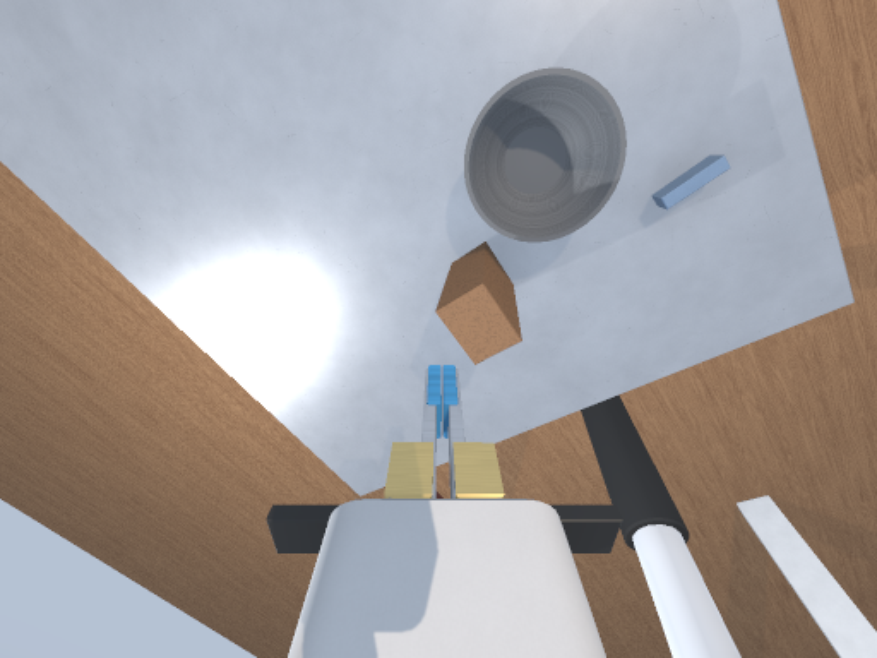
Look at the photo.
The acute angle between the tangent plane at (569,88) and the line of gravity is 23°.
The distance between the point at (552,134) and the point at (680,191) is 12 centimeters.
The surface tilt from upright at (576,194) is 34°.
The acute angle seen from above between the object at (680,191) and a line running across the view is 41°.
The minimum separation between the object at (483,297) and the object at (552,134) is 2 centimeters.
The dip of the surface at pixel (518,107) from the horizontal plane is 57°.
